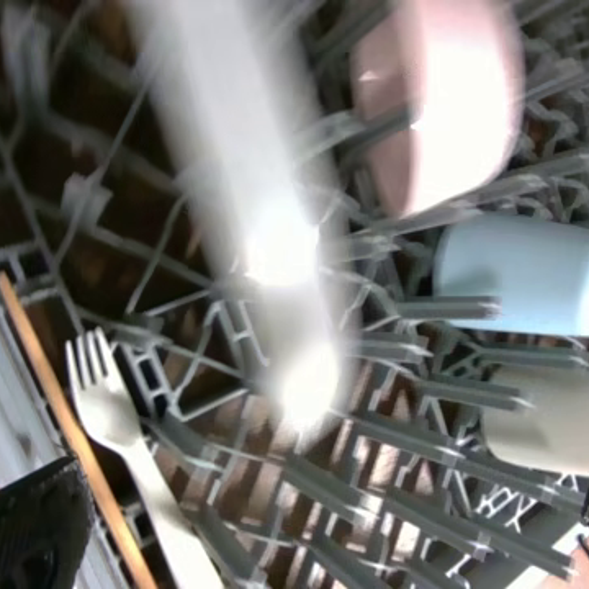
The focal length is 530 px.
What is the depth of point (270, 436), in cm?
30.2
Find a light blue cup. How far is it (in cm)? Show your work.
Position in the image: (527, 280)
Edge pixels: (522, 333), (535, 217)
Size in pixels = √((535 - 522)² + (333 - 217)²) = 117 px
Real size ≈ 6.5 cm
Distance from the camera = focal length · real size / size in pixels = 530 · 6.5 / 117 = 29.4 cm
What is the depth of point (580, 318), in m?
0.281
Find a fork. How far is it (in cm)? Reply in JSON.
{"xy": [125, 434], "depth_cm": 24.0}
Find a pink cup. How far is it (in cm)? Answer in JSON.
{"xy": [440, 90], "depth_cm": 21.2}
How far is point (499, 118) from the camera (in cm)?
23.4
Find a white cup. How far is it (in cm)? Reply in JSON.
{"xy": [566, 421], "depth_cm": 30.6}
